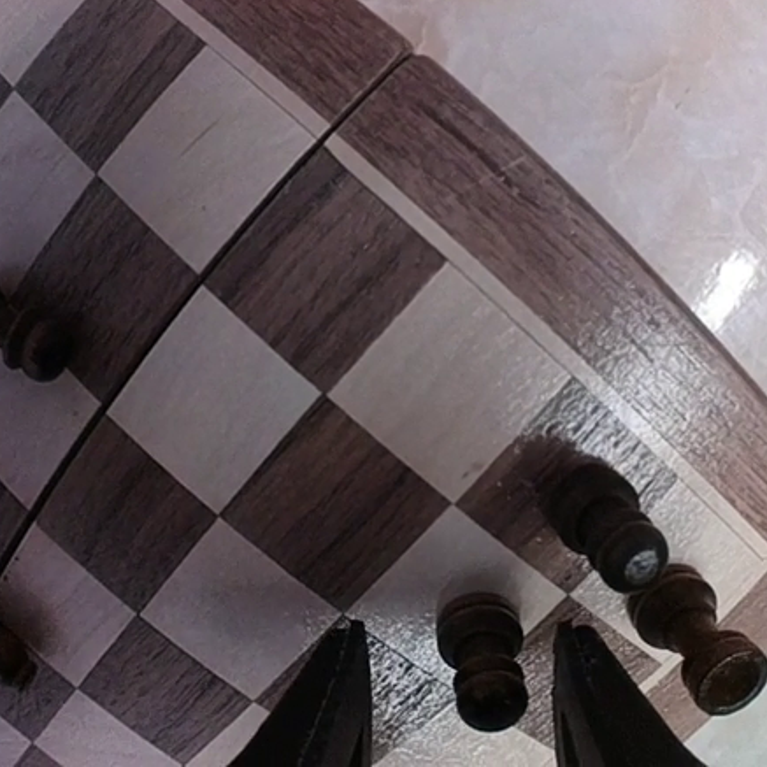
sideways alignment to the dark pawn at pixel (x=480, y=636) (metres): right by 0.003
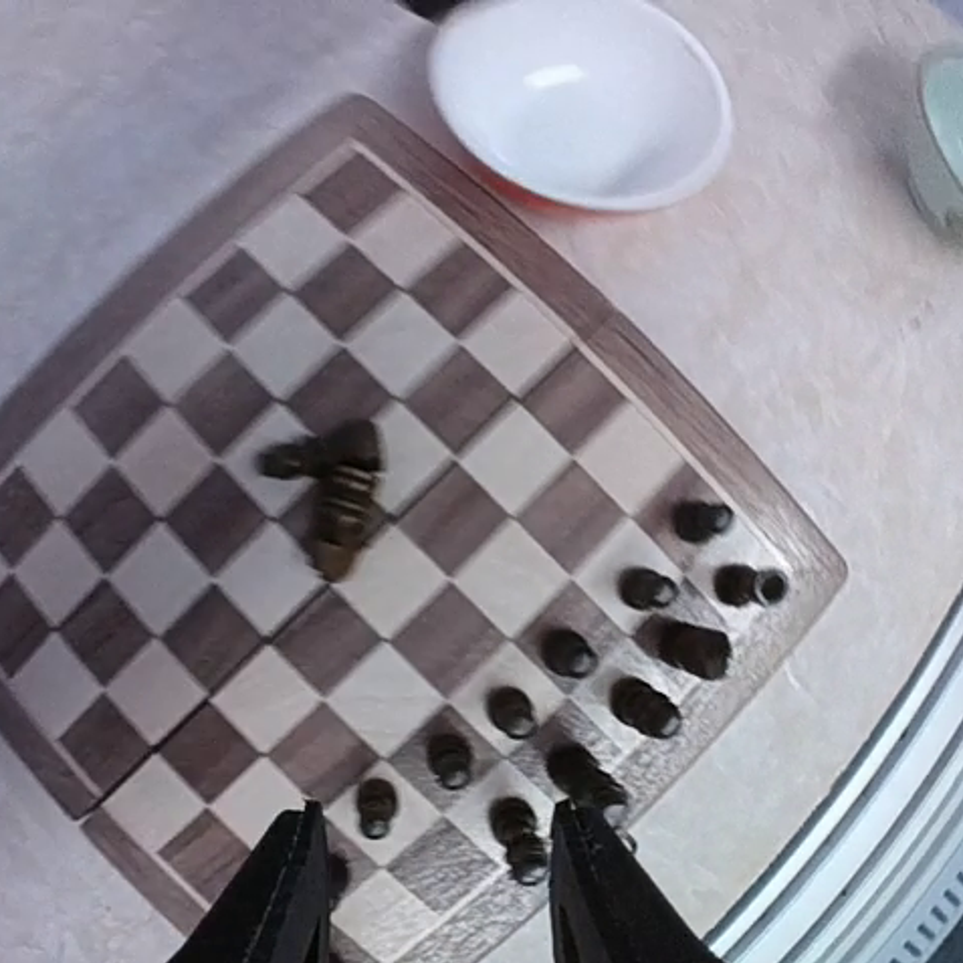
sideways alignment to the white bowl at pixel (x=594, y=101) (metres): right by 0.073
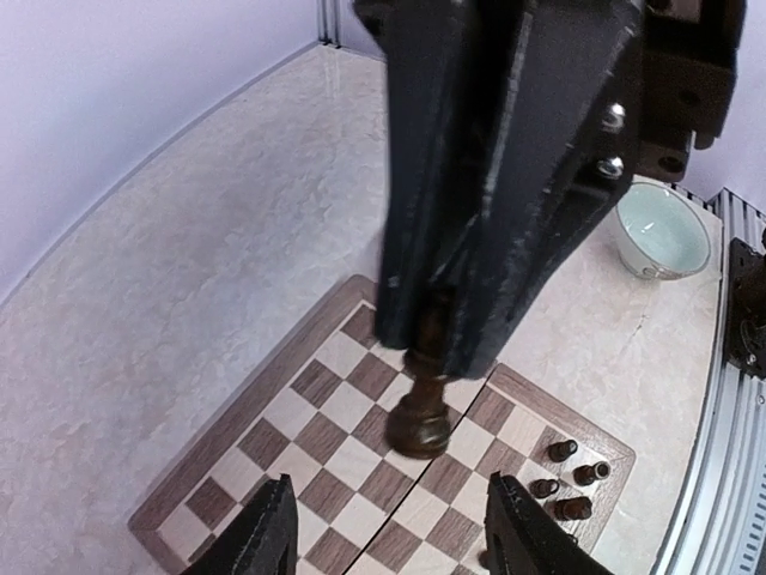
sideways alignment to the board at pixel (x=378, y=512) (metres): left by 0.005
